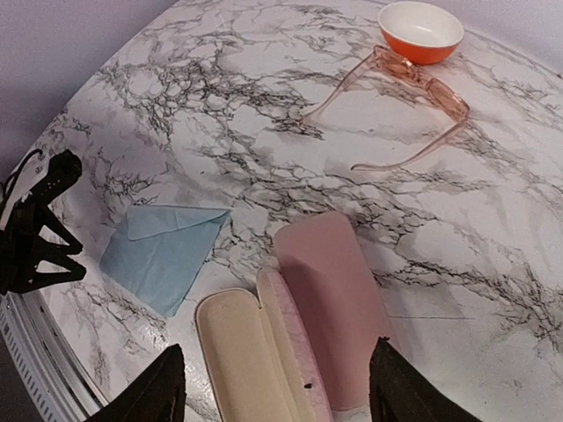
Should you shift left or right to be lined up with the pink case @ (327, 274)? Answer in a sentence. With the gripper as reference, the pink case @ (327, 274) sits to the right.
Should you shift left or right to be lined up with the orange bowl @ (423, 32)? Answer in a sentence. With the gripper as reference, the orange bowl @ (423, 32) sits to the right.
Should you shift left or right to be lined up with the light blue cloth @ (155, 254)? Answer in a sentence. With the gripper as reference, the light blue cloth @ (155, 254) sits to the left.
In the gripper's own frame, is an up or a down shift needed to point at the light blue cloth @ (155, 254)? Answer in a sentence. To aim directly at the light blue cloth @ (155, 254), the end effector must shift, in its own frame, down.
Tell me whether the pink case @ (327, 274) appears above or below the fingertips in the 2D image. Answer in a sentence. The pink case @ (327, 274) appears above the fingertips in the 2D image.
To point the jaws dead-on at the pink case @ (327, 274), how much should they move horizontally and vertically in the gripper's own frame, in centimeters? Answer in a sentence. The sideways and vertical offset from the gripper's axis to the pink case @ (327, 274) is 4.2 cm to the right and 6.3 cm down.
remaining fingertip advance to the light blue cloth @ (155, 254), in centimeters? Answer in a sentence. The fingertips would draw even with the light blue cloth @ (155, 254) after a forward move of 20.2 cm.
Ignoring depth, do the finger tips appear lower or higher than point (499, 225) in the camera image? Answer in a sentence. In the camera image, the finger tips appear lower than point (499, 225).
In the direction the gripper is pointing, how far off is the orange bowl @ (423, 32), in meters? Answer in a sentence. Looking down the gripper's axis, the fingertips are behind the orange bowl @ (423, 32) by 0.355 m.
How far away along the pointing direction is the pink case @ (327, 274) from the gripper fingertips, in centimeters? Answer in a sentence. Along the tool axis, the pink case @ (327, 274) sits beyond the tool tip by 12.7 cm.
